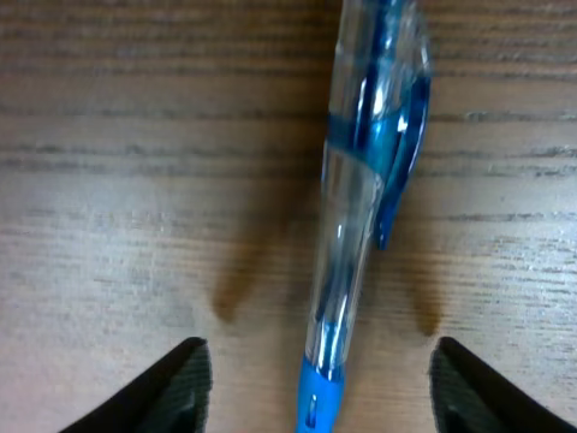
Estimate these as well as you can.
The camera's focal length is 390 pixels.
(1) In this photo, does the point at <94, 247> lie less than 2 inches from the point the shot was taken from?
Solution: no
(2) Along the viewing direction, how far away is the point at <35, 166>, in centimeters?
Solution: I'd estimate 8.7 centimeters.
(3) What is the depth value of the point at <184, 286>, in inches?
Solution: Depth: 4.0 inches.
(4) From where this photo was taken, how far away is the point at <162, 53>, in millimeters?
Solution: Somewhere near 70 millimeters.
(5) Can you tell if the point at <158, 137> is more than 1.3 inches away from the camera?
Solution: yes
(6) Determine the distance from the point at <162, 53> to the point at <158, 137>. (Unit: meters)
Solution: ~0.016 meters
